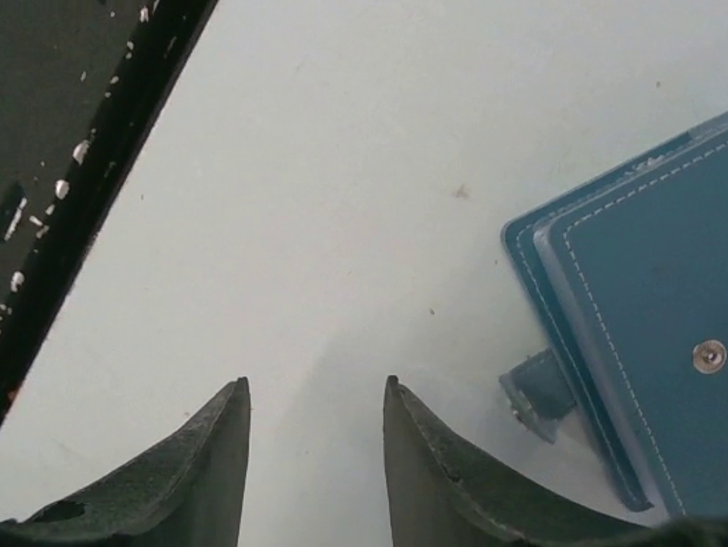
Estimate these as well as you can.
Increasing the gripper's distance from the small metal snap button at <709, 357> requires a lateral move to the left.
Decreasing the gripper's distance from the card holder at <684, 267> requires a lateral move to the right.
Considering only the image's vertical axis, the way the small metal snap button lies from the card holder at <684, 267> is down.
